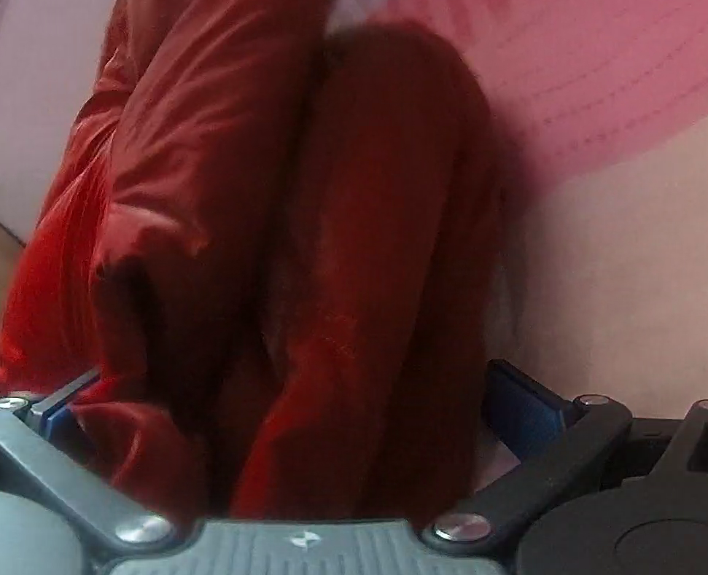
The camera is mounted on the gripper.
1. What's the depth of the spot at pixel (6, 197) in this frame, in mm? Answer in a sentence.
From the lens, the spot at pixel (6, 197) is about 806 mm away.
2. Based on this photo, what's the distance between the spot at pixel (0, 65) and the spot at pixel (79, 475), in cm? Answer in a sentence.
The distance separating the spot at pixel (0, 65) and the spot at pixel (79, 475) is roughly 72.8 cm.
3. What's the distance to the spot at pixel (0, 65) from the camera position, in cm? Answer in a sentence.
In this image, the depth of the spot at pixel (0, 65) is roughly 56.4 cm.
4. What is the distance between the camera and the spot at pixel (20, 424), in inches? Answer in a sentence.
The z-distance from the camera to the spot at pixel (20, 424) is 2.9 in.
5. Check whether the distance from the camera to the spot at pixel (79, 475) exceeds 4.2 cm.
Yes
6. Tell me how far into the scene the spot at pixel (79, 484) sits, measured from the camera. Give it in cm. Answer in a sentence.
Along the camera's viewing axis, the spot at pixel (79, 484) is 6.3 cm out.
